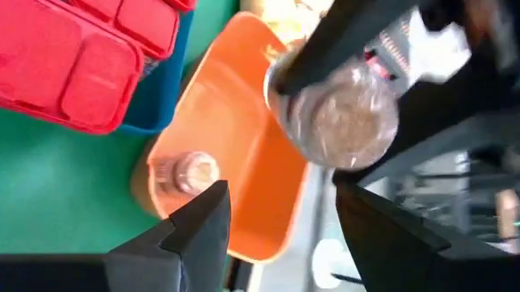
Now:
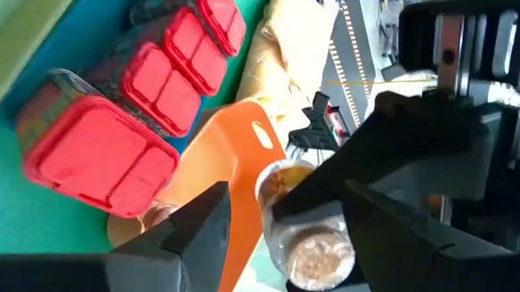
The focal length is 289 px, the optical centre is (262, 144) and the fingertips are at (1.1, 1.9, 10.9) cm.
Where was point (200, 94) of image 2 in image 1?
[175, 9]
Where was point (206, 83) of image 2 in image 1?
out of view
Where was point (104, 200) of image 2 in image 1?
[55, 109]
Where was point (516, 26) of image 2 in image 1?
out of view
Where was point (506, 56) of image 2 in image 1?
out of view
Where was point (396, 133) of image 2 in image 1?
out of view
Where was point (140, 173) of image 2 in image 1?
[93, 65]
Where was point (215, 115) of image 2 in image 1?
[210, 47]
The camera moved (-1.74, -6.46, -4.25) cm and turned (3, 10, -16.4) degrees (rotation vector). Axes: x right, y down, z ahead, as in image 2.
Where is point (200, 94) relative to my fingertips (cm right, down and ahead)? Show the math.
Same point in image 1: (175, 9)
Lens distortion: small
Corrected for the turn = (175, 9) rotated by (-3, -10, 16.4) degrees = (163, -7)
Parallax in y = -7 − 94 = -101 px
Pixels from centre = -7 − 144 = -151 px
Depth = (focal length × move down − pixels from centre × move ahead) / parallax = (289 × (-6.46) − (-151) × (-4.25)) / (-101) = (-1866.94 − 641.75) / (-101) = -2508.69 / (-101) = 24.8 cm
Right of the camera = (x − centre x) × depth / focal length = (200 − 262) × 24.8 / 289 = -5.3 cm
Down from the camera = (y − centre y) × depth / focal length = (94 − 144) × 24.8 / 289 = -4.3 cm
From the fingertips = (right, down, depth) − fingertips = (-5.3, -4.3, 24.8) − (1.1, 1.9, 10.9) = (-6.4, -6.2, 13.9) cm
Between the fingers? no
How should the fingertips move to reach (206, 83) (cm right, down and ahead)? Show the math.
Same point in image 1: out of view, so can't triangulate
Depth ≈ 24.4 cm
Right of the camera = (x − centre x) × depth / focal length = (206 − 262) × 24.4 / 289 = -4.7 cm
Down from the camera = (y − centre y) × depth / focal length = (83 − 144) × 24.4 / 289 = -5.2 cm
From the fingertips = (right, down, depth) − fingertips = (-4.7, -5.2, 24.4) − (1.1, 1.9, 10.9) = (-5.8, -7.1, 13.5) cm
Between the fingers? no
